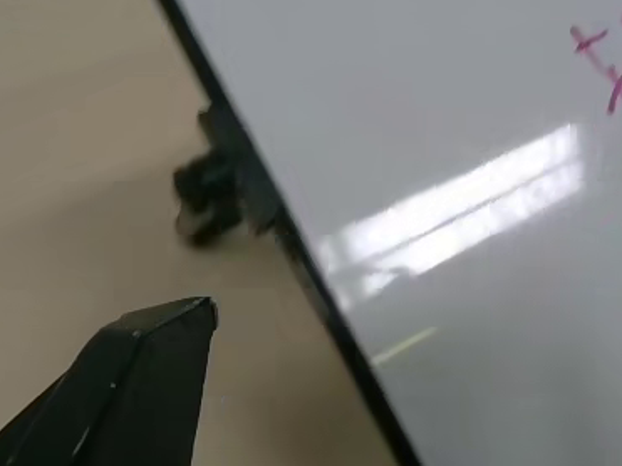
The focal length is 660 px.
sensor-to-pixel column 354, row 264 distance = 16.2 centimetres
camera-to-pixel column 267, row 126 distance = 16.8 centimetres
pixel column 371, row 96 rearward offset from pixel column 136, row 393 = 10.1 centimetres
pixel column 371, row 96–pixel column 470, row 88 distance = 2.9 centimetres
